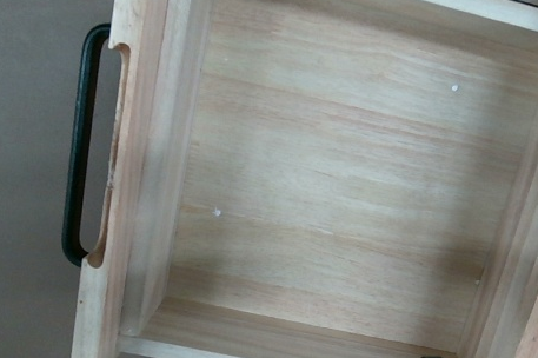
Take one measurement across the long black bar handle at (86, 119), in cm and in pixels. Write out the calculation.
Physical size: about 16.4 cm
Endpoints: (72, 262), (96, 24)
Size in pixels = sqrt((96 - 72)^2 + (262 - 24)^2) = 239 px
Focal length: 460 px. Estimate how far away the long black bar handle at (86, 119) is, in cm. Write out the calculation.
Distance from the camera = focal length * physical size / size in pixels = 460 * 16.4 / 239 = 31.6 cm
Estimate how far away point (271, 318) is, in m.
0.391
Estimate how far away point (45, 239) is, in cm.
59.4
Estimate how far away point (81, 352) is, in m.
0.284
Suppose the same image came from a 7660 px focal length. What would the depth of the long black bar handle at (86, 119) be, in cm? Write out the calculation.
Distance from the camera = focal length * physical size / size in pixels = 7660 * 16.4 / 239 = 525.6 cm
